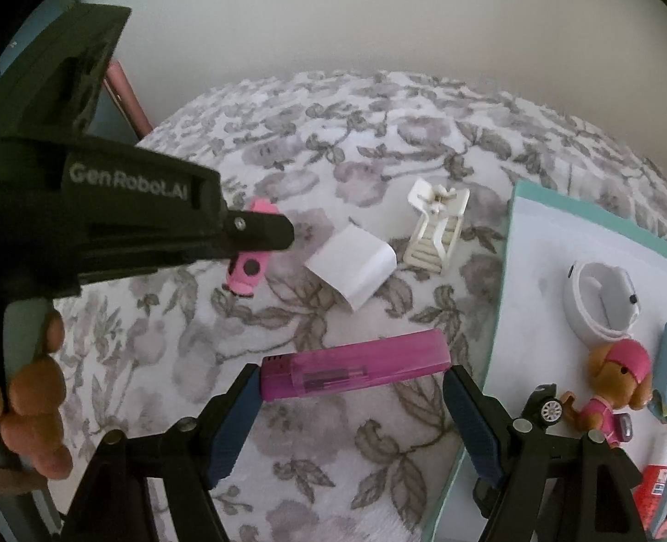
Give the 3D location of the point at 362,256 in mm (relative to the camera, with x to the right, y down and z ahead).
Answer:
(17, -9, 166)

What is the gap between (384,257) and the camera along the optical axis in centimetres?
16.6

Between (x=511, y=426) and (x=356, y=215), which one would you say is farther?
(x=356, y=215)

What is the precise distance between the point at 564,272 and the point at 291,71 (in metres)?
0.635

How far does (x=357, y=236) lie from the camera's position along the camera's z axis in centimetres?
17.3

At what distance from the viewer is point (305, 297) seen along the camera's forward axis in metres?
0.193

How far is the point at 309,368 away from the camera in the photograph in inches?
4.35

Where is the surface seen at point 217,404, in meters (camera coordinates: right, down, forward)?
(-0.039, 0.044, 0.081)

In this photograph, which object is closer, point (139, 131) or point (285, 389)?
point (285, 389)

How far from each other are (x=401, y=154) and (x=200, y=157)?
0.977 feet

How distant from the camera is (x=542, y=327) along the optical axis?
0.449 ft

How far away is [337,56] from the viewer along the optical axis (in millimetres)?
442

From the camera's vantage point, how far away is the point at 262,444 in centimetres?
14.4

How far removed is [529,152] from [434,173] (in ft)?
0.345

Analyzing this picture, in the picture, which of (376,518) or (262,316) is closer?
(376,518)

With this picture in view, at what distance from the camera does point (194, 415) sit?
16.2 centimetres

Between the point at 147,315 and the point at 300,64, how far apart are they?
1.859 ft

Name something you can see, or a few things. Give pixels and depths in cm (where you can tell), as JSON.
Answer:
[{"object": "blanket", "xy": [300, 151], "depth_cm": 29.7}, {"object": "band", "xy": [247, 271]}, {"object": "purple case", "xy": [356, 365], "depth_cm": 11.0}]
